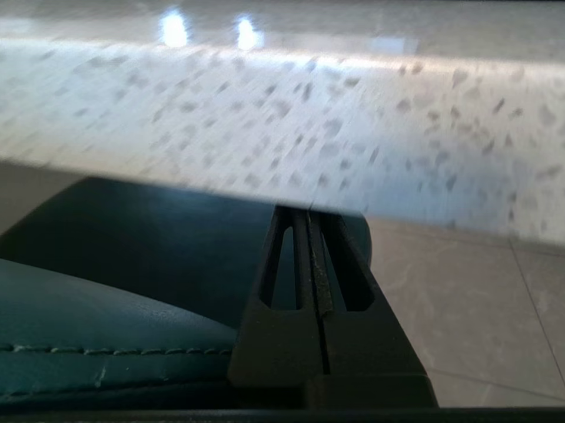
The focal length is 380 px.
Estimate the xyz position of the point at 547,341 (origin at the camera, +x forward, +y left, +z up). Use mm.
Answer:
(1057, -737, -363)

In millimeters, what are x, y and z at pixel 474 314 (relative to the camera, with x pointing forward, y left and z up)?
(1128, -569, -307)

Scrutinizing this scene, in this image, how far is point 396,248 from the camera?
4.466 feet

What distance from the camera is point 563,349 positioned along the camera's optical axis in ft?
3.402

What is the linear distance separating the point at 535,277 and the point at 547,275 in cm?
4.9

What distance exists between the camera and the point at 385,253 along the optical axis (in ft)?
4.380

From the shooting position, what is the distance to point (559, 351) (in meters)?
1.033

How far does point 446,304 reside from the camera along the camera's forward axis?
1.154 meters

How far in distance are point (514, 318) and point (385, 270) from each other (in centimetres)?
39.1

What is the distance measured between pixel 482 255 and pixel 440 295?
287 mm

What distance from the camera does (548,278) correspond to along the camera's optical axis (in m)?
1.257

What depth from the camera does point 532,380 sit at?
3.133 ft

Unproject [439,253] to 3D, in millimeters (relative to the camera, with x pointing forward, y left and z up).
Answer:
(1344, -552, -148)

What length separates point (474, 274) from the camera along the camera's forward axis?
1267 mm

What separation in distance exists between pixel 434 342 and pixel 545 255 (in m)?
0.635

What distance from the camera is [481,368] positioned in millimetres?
983

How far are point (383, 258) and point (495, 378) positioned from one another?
0.483m
